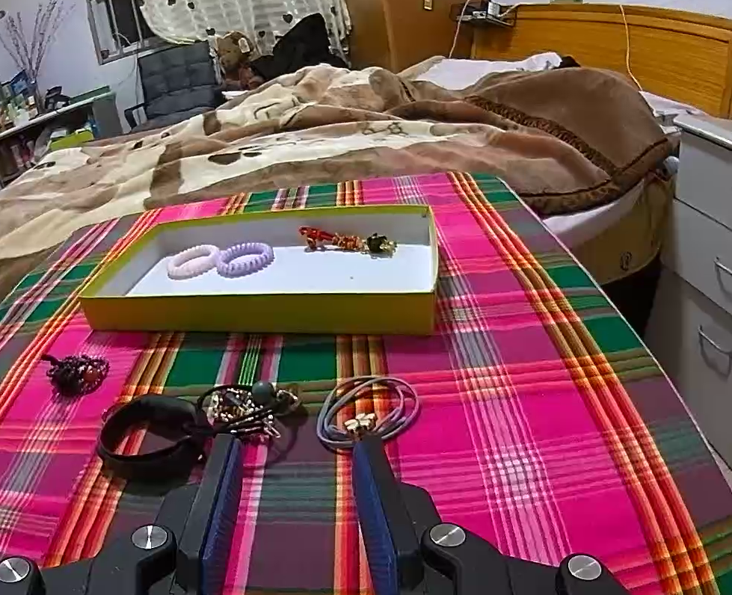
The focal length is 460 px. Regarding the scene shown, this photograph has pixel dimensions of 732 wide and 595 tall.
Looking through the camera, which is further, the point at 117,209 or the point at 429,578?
the point at 117,209

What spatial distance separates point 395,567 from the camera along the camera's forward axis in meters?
0.072

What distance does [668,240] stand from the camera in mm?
796

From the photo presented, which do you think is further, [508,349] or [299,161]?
[299,161]

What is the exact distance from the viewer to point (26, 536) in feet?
0.555

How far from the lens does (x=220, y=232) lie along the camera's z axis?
1.456ft

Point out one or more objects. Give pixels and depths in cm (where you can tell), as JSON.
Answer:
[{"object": "dark red bead bracelet", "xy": [75, 371]}, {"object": "black band", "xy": [146, 438]}, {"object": "yellow-green tray", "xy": [259, 311], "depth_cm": 30.6}, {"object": "worktop", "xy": [559, 430], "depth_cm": 22.5}, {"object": "lilac coil hair tie", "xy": [246, 258]}, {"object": "pale pink coil hair tie", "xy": [193, 262]}]

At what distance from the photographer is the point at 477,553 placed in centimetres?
7.3

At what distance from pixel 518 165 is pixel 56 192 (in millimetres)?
1058

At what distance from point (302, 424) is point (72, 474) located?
140mm

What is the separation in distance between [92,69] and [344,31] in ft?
5.121

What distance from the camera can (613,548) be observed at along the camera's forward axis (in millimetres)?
162

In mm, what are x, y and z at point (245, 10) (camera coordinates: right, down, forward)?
(-646, -1749, 2321)

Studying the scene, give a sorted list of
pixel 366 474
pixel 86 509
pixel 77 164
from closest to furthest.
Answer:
pixel 366 474 → pixel 86 509 → pixel 77 164

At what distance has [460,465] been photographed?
0.699ft

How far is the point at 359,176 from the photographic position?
82.7 cm

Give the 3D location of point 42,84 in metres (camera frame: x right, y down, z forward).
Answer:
(-1.914, -1.389, 2.097)

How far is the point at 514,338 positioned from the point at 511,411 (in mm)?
67
